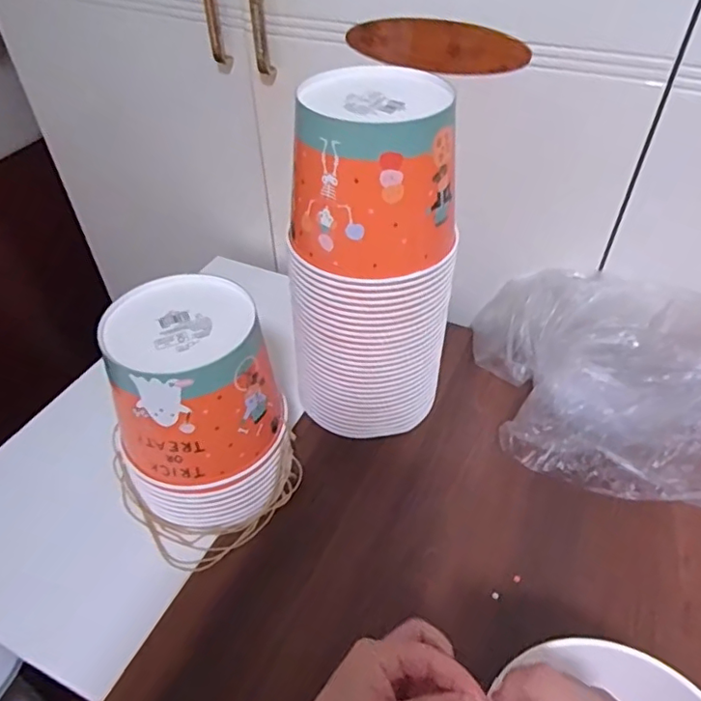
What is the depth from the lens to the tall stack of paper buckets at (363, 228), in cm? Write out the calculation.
Edge pixels: (373, 65), (373, 438)
True size across the line of sight ≈ 37.6 cm
Apparent size = 438 - 65 = 373 px
Focal length ≈ 570 px
Distance = focal length × true size / apparent size = 570 × 37.6 / 373 = 57.5 cm
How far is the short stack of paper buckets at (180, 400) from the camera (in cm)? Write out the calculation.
Edge pixels: (167, 278), (229, 526)
True size across the line of sight ≈ 24.1 cm
Apparent size = √((229 - 167)² + (526 - 278)²) = 256 px
Distance = focal length × true size / apparent size = 570 × 24.1 / 256 = 53.7 cm
